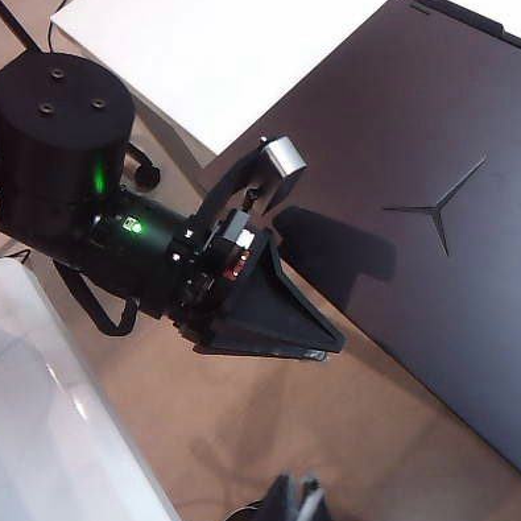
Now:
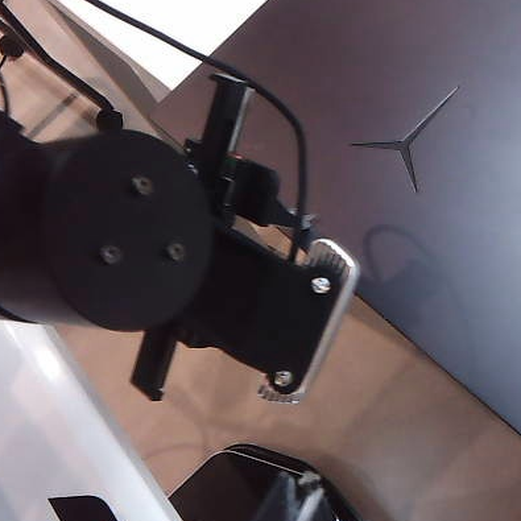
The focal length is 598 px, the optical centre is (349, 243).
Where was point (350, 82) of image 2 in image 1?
[383, 150]
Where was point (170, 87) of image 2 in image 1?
[217, 153]
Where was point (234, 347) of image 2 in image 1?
moved
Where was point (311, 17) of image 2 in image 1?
[348, 90]
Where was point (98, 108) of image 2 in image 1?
[137, 164]
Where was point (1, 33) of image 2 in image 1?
hidden
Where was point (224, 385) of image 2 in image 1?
[248, 439]
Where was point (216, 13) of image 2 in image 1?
[259, 85]
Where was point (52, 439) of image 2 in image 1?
[91, 488]
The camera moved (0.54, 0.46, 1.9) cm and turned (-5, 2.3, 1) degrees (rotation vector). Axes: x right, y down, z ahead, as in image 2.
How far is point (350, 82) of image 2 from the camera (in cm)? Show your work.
Match in image 1: (383, 150)
Lens distortion: small
With the camera's turn undone = (383, 150) rotated by (5, -2.3, -1) degrees = (357, 95)
Disparity in y = 95 - 82 = 13 px
Pixels from centre = 95 - 243 = -148 px
Depth = (focal length * move down - pixels from centre * move ahead) / disparity = (598 * 0.46 - (-148) * 1.9) / 13 = (275.08 - (-281.2)) / 13 = 556.28 / 13 = 42.8 cm
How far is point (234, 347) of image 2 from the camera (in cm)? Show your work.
Match in image 1: it moved, so can't triangulate
Estimated depth ≈ 27.2 cm
